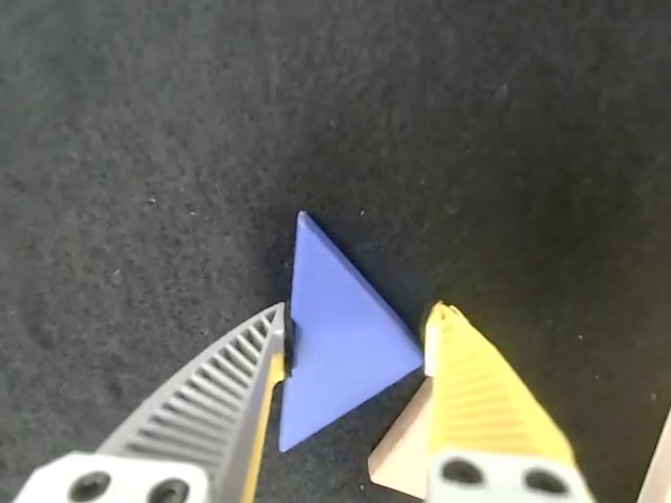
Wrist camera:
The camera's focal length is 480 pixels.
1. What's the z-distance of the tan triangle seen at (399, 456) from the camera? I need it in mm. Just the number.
125
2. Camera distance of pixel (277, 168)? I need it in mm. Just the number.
96
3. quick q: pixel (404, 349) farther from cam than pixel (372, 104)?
Yes.
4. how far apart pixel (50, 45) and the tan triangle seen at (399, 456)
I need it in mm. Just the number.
121
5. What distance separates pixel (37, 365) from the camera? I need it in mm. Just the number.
115
